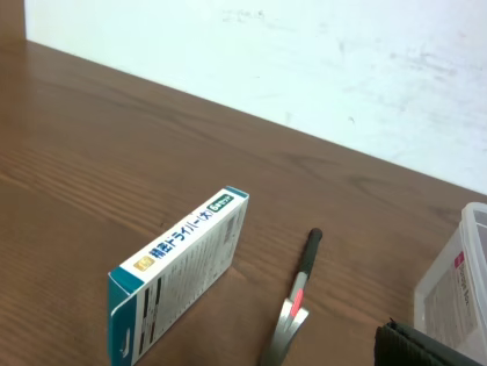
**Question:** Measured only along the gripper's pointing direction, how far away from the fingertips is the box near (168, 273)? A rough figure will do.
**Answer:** 12 cm

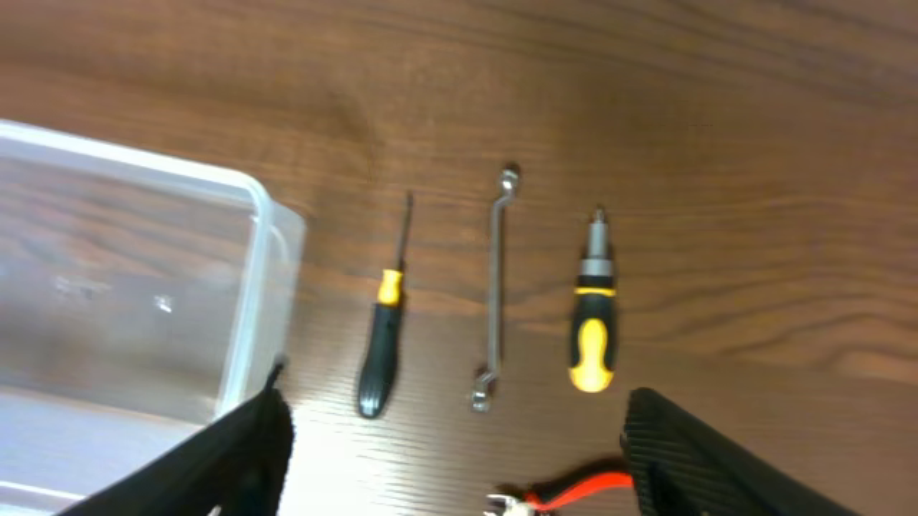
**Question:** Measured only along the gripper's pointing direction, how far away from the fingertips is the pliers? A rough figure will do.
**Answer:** 15 cm

